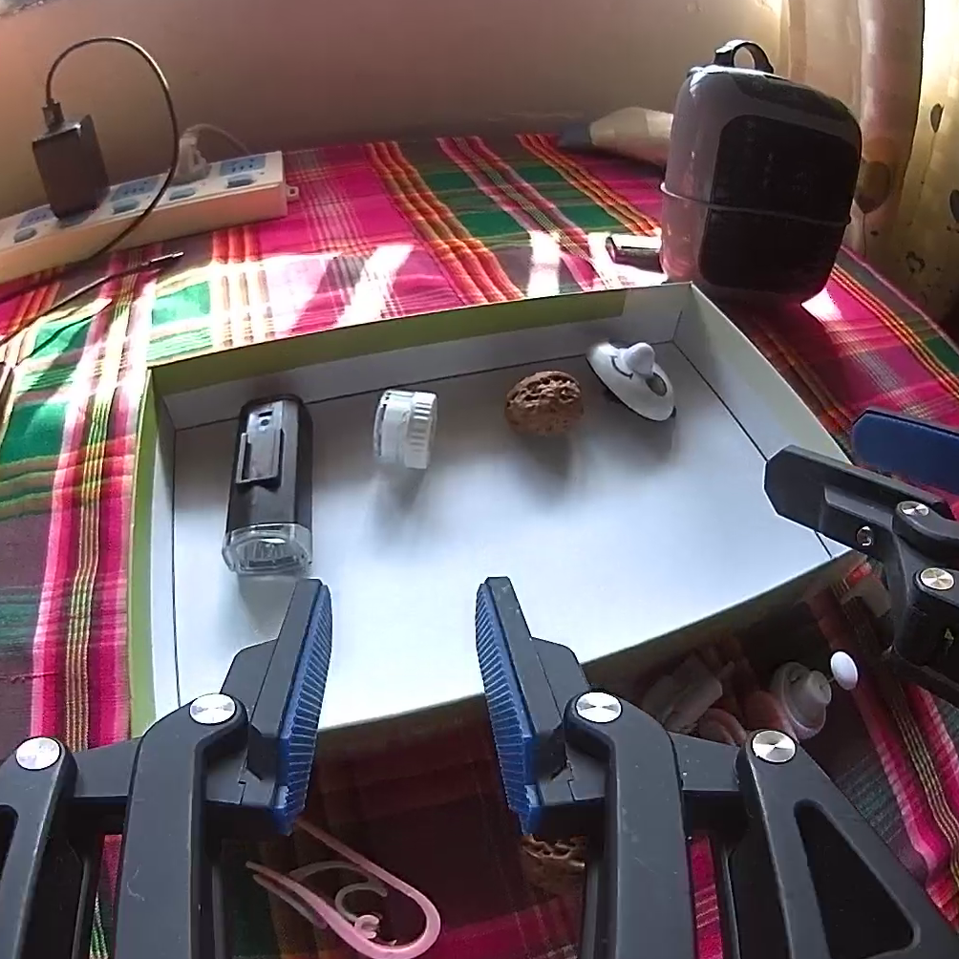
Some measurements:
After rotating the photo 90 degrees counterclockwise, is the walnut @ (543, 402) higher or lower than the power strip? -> higher
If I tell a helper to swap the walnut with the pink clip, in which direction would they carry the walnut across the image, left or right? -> left
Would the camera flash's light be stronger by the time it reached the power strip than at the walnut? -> no
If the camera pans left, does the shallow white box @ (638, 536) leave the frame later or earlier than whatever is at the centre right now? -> earlier
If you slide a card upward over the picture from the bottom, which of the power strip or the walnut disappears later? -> the power strip
